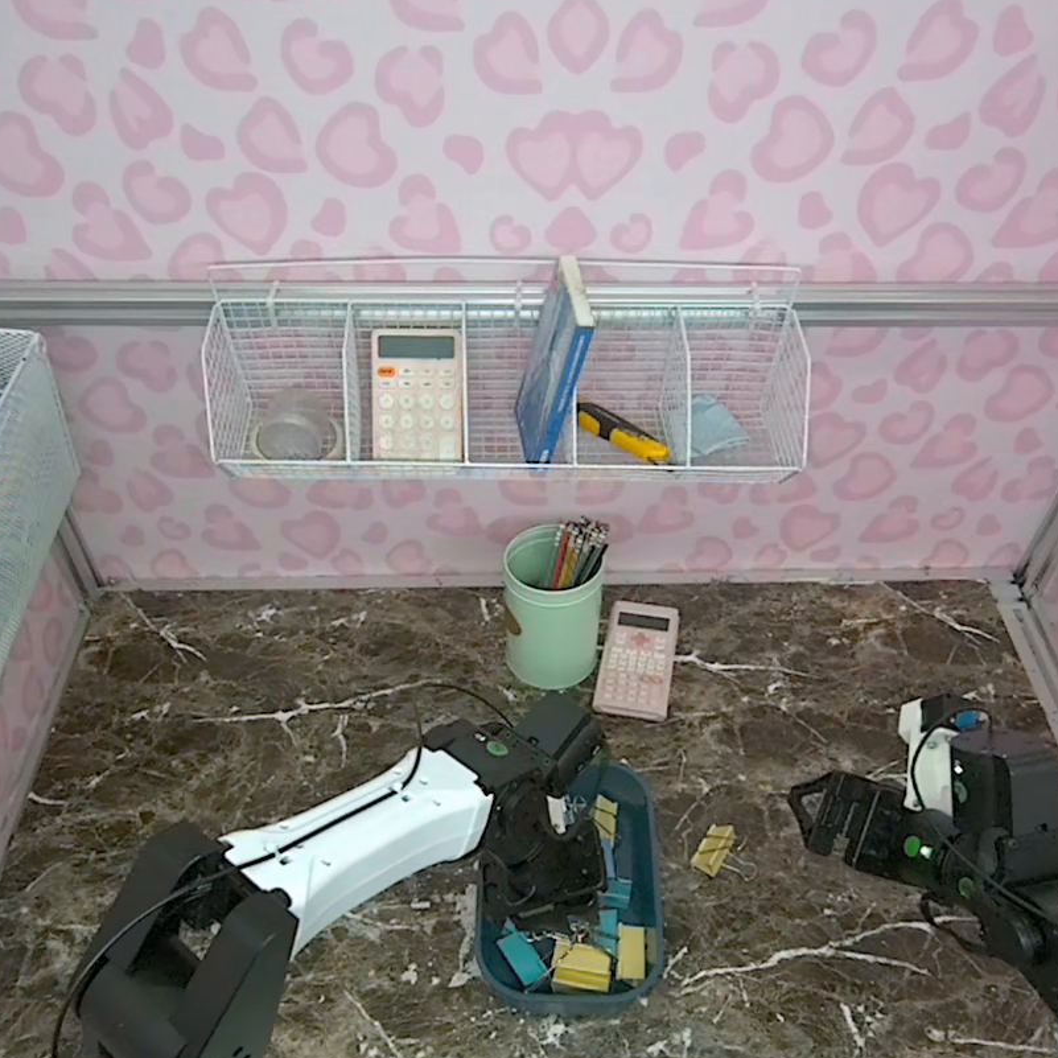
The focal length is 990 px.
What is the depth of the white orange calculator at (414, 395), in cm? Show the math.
Physical size ≈ 12.8 cm
Edges: (414, 328), (414, 462)
Size in pixels = 462 - 328 = 134 px
Depth = focal length × physical size / size in pixels = 990 × 12.8 / 134 = 94.6 cm
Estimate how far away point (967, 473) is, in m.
1.160
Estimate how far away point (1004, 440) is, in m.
1.120
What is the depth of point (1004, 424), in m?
1.103
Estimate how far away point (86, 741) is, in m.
1.091
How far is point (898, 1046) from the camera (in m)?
0.867
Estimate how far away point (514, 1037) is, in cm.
87.6
